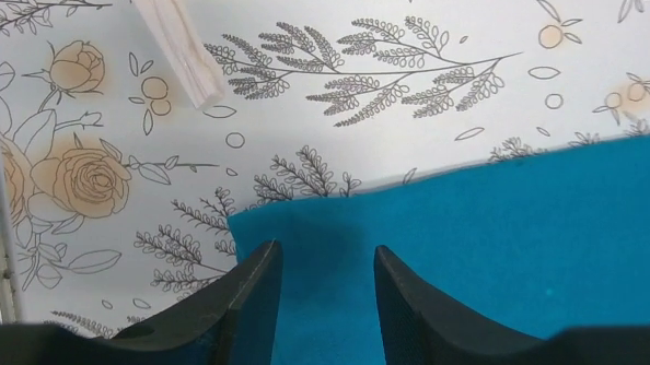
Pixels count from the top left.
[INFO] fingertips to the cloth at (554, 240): 9.4 centimeters
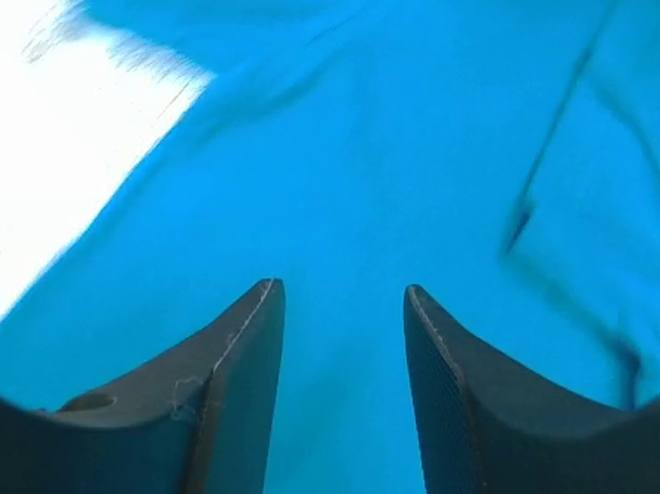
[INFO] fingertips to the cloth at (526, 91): 15.1 centimeters
